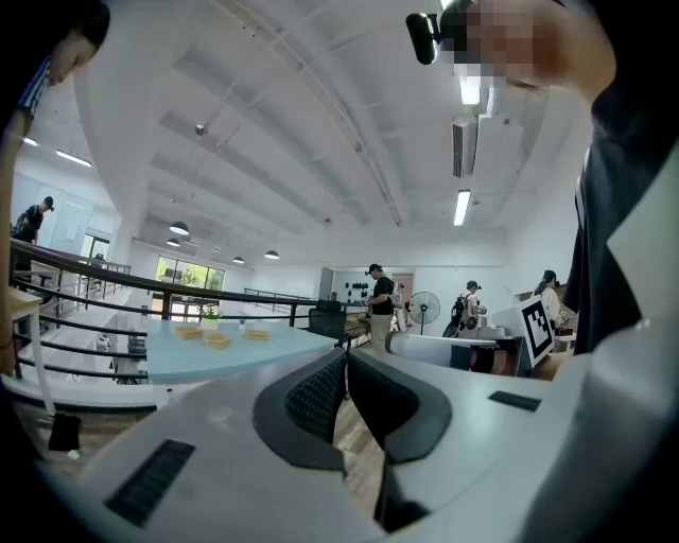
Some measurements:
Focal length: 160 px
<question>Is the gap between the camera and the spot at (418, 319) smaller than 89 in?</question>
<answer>No</answer>
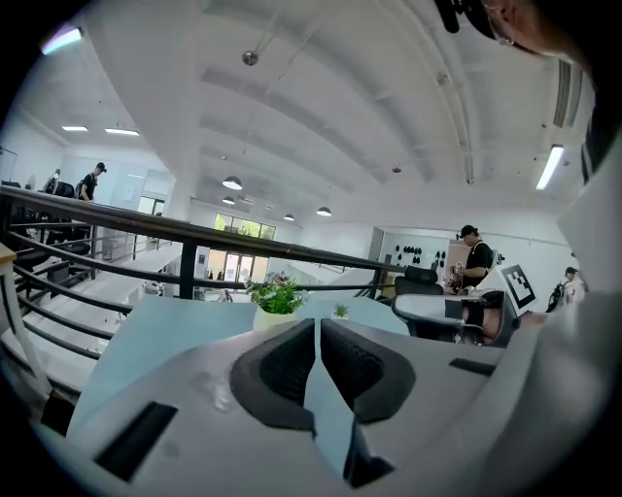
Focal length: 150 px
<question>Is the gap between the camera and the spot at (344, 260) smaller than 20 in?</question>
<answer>No</answer>
